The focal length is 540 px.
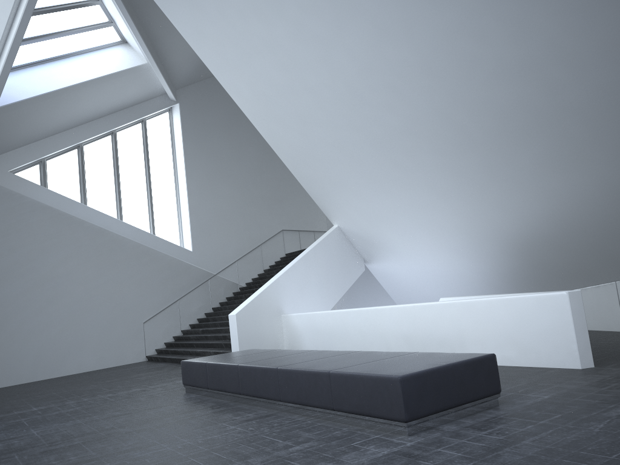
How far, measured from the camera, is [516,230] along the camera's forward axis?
11.8 metres

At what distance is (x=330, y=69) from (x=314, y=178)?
523cm

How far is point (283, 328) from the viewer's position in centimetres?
1414

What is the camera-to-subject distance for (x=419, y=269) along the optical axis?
16.9m

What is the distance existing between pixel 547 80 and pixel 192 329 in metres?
14.1

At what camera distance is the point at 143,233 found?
18808 millimetres

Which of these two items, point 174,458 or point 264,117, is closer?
point 174,458

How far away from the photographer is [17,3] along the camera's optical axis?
39.0 feet

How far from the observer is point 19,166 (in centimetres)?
1593

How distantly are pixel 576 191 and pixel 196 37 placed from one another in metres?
8.91

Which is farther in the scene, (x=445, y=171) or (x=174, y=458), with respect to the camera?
(x=445, y=171)

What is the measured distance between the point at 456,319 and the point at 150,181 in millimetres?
14028

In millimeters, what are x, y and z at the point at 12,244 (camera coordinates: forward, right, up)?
(15413, -8542, -339)

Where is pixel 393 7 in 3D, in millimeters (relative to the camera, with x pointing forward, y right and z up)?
(8366, 1307, 3505)

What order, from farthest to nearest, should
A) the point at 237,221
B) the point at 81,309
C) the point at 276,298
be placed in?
the point at 237,221
the point at 81,309
the point at 276,298

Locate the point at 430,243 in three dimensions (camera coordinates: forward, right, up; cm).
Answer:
(1483, 334, -31)

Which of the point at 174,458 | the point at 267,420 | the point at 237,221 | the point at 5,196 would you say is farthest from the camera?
the point at 237,221

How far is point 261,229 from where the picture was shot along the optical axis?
23.4m

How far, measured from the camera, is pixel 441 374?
5.47 m

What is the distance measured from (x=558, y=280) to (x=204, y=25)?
9987mm

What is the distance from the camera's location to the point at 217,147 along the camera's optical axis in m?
22.2

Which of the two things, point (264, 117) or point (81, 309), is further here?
point (81, 309)

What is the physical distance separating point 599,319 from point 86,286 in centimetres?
1431
